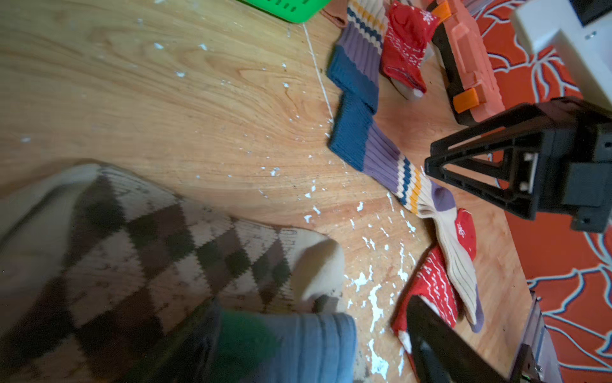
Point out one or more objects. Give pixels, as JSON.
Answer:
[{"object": "blue sock", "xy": [291, 344]}]

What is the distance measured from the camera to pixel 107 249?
0.299 feet

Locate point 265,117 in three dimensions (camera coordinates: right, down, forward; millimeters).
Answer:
(-33, -47, 159)

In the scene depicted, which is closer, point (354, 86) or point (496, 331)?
point (354, 86)

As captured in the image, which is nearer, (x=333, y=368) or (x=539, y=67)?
(x=333, y=368)

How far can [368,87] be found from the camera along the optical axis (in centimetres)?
24.8

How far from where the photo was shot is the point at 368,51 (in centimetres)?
26.6

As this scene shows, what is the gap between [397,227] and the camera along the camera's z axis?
231mm

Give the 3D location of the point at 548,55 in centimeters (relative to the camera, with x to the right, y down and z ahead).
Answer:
(54.5, -27.8, 48.6)

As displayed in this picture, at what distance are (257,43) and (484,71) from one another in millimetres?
504

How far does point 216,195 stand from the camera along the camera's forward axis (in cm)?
12.6

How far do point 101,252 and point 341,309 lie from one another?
142 mm

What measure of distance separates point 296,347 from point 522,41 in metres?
0.221

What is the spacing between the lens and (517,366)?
0.336 m

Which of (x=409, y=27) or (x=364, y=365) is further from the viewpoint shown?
(x=409, y=27)

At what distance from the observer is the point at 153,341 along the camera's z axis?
0.094 m

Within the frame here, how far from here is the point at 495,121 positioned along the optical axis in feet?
0.656

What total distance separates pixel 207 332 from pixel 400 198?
0.210m
